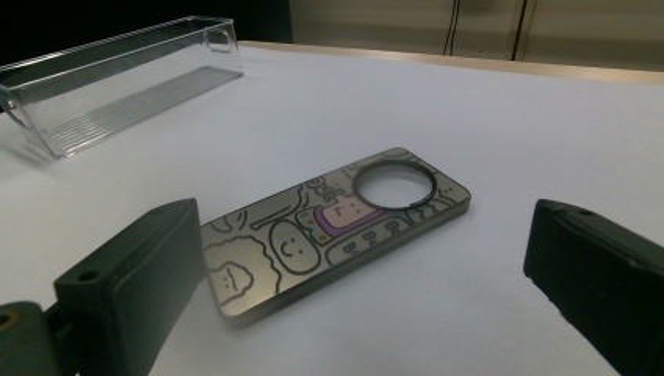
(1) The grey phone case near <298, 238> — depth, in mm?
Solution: 202 millimetres.
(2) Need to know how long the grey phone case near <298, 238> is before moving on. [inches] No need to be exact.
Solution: 7 inches.
